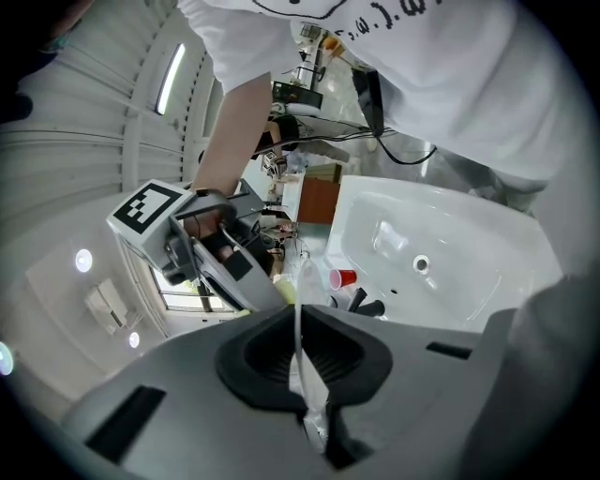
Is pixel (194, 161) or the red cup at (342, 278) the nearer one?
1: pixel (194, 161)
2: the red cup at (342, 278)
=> 2
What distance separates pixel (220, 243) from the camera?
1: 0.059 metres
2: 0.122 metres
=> 2
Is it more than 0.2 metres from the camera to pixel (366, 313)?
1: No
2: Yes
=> 2
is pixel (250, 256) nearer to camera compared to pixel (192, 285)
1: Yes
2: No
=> 1
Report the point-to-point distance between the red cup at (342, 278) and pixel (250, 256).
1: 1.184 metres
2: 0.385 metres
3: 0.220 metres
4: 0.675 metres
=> 2
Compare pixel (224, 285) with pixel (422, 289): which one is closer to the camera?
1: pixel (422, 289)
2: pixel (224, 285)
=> 2
